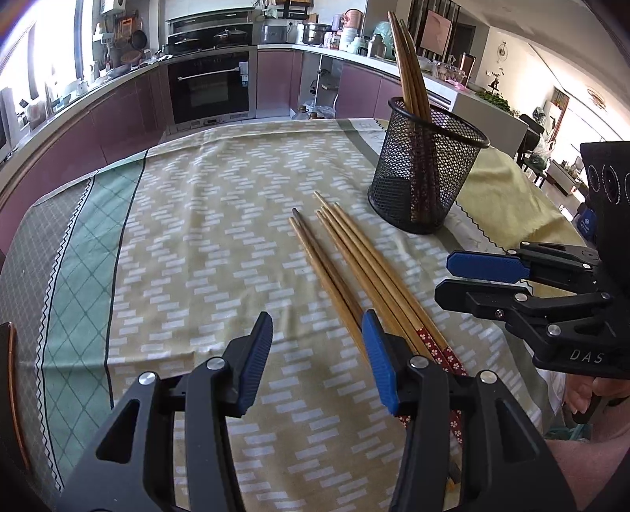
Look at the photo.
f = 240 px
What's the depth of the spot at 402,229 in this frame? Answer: 19.9 cm
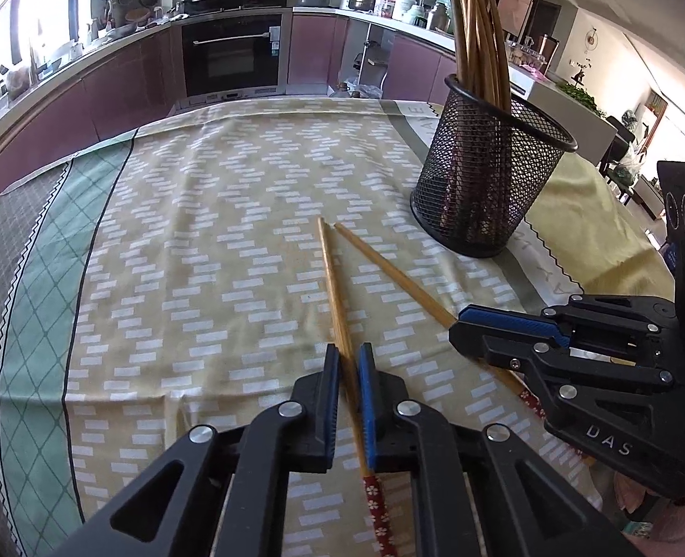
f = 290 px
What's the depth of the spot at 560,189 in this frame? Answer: 26.7 cm
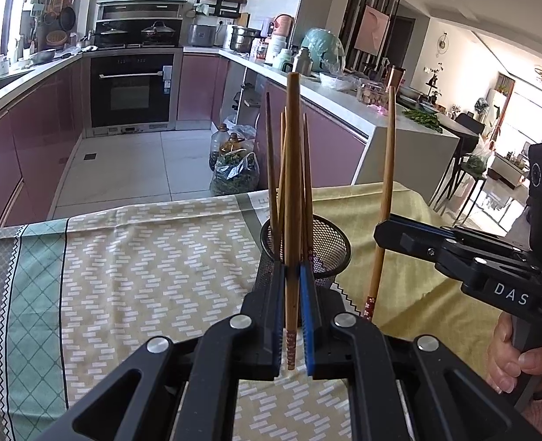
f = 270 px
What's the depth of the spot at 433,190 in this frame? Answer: 110.6 cm
